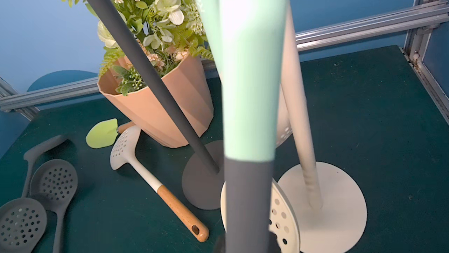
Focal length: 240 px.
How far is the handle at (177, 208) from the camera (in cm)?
43.1
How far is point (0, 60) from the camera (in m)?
0.702
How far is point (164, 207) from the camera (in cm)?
45.0
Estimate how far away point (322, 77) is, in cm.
54.6
